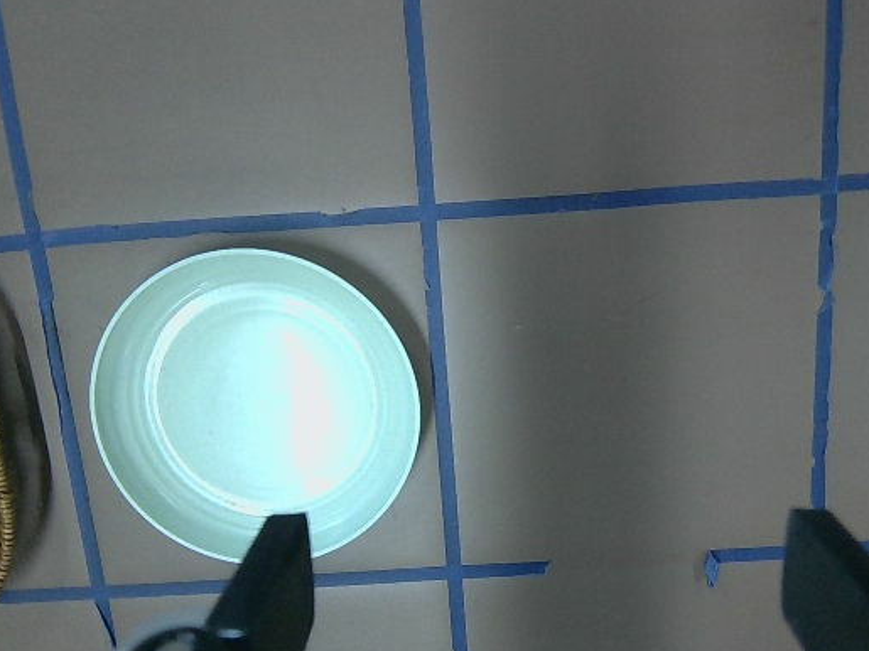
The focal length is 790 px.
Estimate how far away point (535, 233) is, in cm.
47.0
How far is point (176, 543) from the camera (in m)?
0.517
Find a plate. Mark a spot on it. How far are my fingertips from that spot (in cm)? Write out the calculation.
Where the fingertips would meet: pixel (546, 534), depth ≈ 15.9 cm
Plate: pixel (252, 383), depth ≈ 48.6 cm
Ahead = object depth - fingertip depth = 48.6 - 15.9 = 32.7 cm
Right of the fingertips ≈ -15.7 cm
Down from the fingertips ≈ -1.3 cm
Straight-line distance = √(ahead² + right² + down²) = √(32.7² + (-15.7)² + (-1.3)²) = 36.3 cm
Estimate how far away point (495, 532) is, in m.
0.515
